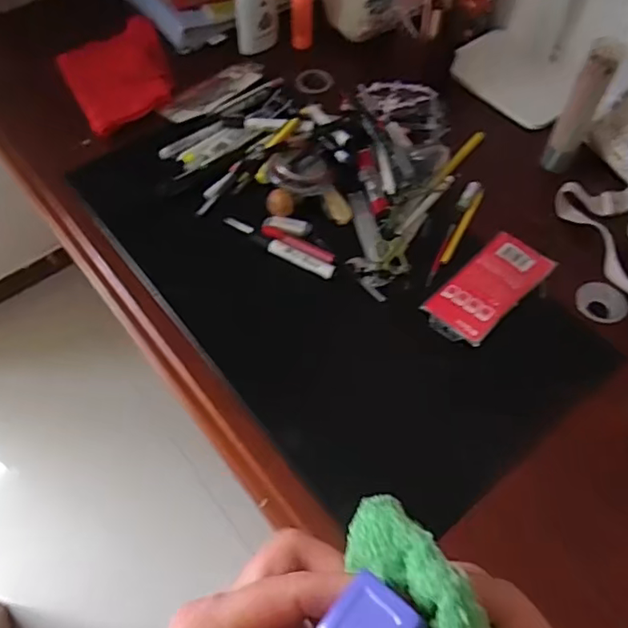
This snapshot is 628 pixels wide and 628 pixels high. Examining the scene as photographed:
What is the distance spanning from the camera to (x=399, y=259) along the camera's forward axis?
0.713 m

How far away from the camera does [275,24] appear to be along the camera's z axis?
919 mm

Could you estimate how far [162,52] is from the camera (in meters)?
0.912

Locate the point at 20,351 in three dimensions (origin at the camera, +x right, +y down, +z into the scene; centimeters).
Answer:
(-89.4, 11.3, 172.1)

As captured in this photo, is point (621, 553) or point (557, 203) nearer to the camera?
point (621, 553)

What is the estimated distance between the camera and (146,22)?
0.962 m

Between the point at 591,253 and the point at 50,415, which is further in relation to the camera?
the point at 50,415

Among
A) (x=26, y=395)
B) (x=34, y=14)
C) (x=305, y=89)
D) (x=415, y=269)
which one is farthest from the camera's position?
(x=26, y=395)

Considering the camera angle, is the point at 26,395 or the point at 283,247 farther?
the point at 26,395

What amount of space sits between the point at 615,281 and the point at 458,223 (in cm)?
20.2

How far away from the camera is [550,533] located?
1.849 feet

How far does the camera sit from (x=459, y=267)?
709mm

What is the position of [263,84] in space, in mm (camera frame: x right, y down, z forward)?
(-79, -358, 883)

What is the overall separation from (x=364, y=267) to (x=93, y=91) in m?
0.514

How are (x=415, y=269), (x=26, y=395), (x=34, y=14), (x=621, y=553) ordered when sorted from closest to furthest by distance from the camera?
1. (x=621, y=553)
2. (x=415, y=269)
3. (x=34, y=14)
4. (x=26, y=395)

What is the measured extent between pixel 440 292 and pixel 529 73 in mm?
510

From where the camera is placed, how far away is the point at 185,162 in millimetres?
794

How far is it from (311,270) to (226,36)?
48.7cm

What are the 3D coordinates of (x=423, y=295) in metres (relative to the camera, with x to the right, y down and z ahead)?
(0.132, -0.022, 0.682)

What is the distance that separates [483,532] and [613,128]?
0.559 metres

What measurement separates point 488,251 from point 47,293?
56.35 inches

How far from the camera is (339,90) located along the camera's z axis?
92.5 centimetres

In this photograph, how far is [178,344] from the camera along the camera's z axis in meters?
0.653
